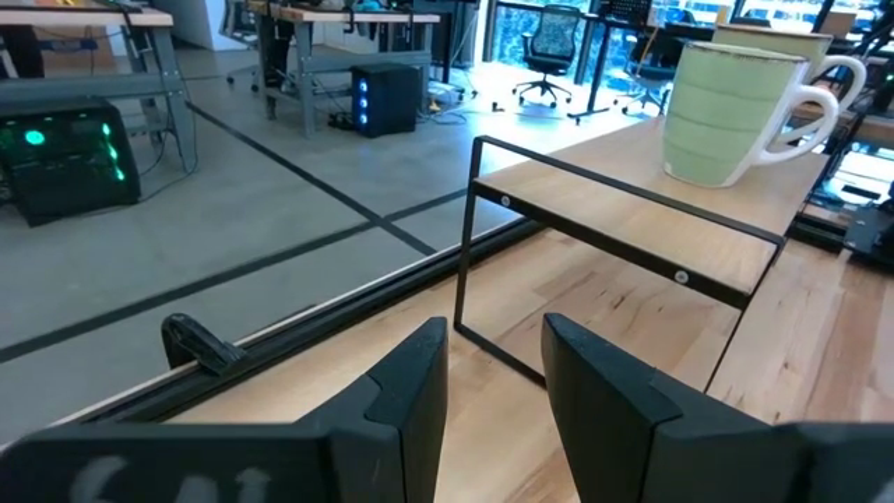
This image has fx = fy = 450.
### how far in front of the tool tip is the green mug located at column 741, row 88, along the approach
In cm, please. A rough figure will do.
26

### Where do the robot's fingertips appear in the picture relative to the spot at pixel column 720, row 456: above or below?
above

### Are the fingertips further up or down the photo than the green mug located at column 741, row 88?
down

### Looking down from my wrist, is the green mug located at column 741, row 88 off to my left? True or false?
false

